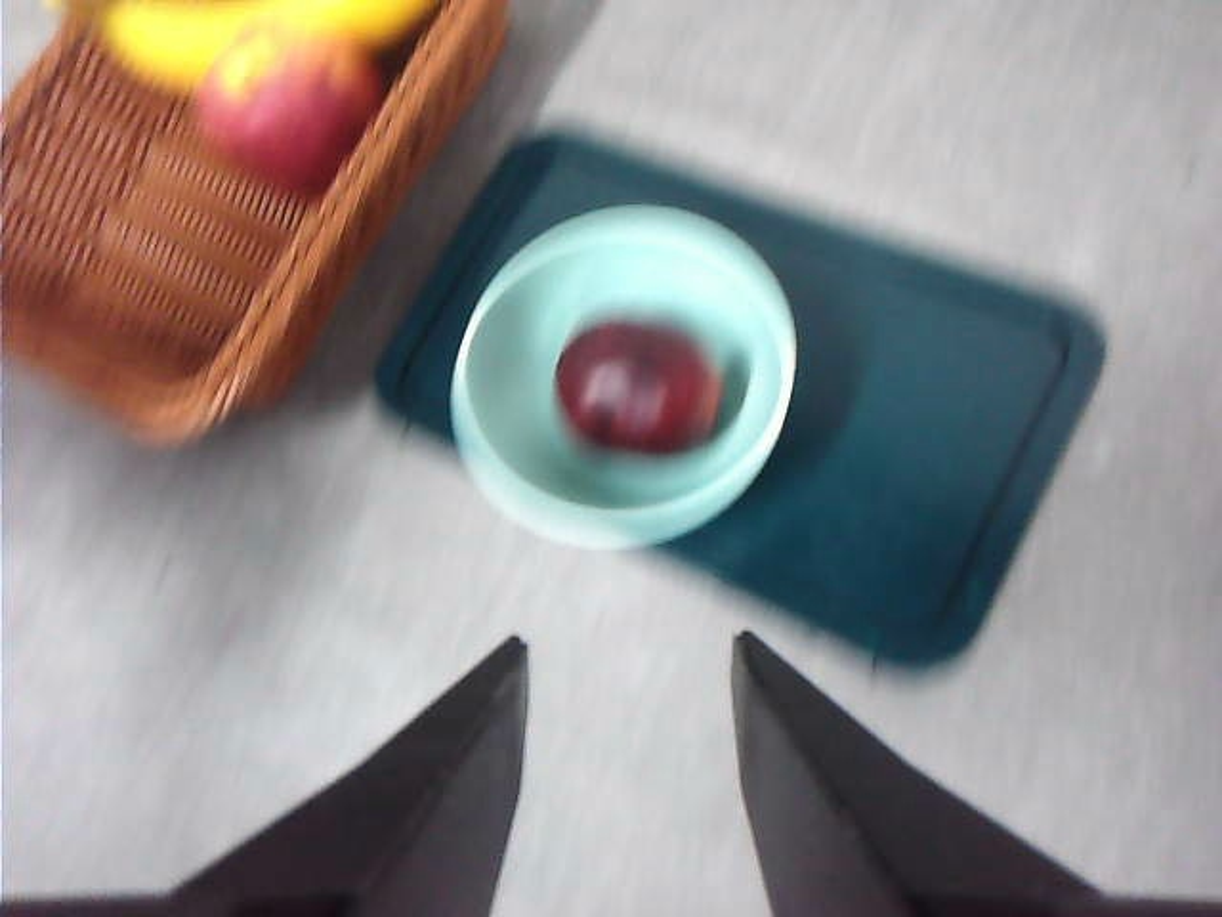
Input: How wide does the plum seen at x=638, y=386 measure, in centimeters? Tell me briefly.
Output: Around 6.0cm, I'd say.
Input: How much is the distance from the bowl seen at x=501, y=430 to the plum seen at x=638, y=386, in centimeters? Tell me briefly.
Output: Approximately 5.9cm.
